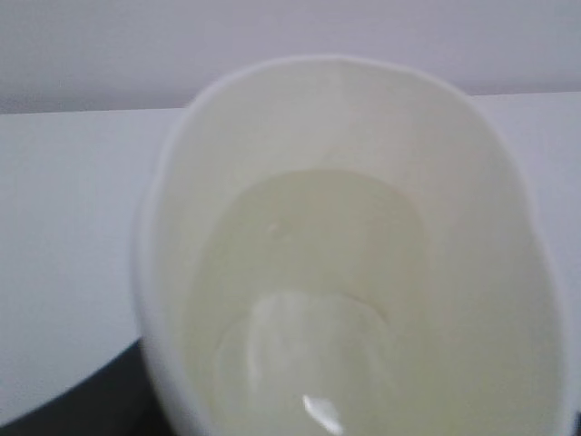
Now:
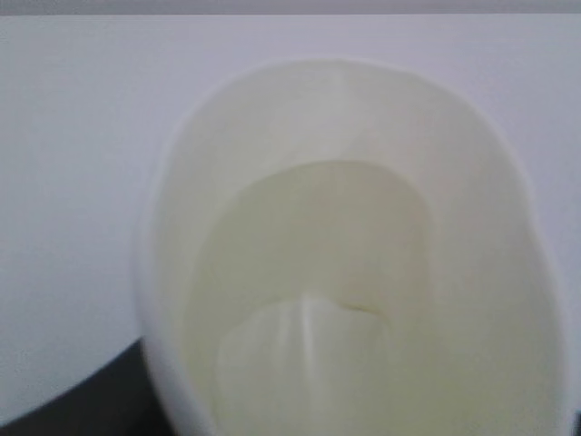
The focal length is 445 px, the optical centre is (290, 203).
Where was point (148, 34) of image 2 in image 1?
[55, 136]
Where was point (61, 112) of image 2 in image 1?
out of view
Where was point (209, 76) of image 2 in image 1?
[111, 176]
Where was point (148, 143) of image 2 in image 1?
[53, 246]
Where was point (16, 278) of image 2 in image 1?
out of view
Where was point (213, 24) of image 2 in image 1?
[117, 123]
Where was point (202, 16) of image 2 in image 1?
[107, 115]
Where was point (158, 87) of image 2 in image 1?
[63, 189]
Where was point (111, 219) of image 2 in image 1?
[18, 322]
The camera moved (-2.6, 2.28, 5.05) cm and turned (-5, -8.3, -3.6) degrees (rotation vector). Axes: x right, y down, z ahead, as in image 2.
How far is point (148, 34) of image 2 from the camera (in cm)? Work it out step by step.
Match in image 1: (55, 136)
Lens distortion: small
Corrected for the turn = (55, 136) rotated by (5, 8.3, 3.6) degrees = (134, 89)
Shift in y = 89 - 34 = 55 px
Pixels from centre = 89 - 203 = -114 px
Depth = (focal length * move down - pixels from centre * move ahead) / shift = (445 * 2.28 - (-114) * 5.05) / 55 = (1014.6 - (-575.7)) / 55 = 1590.3 / 55 = 28.9 cm
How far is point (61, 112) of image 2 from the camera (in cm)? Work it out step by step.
Match in image 1: out of view, so can't triangulate
Estimated depth ≈ 22.9 cm
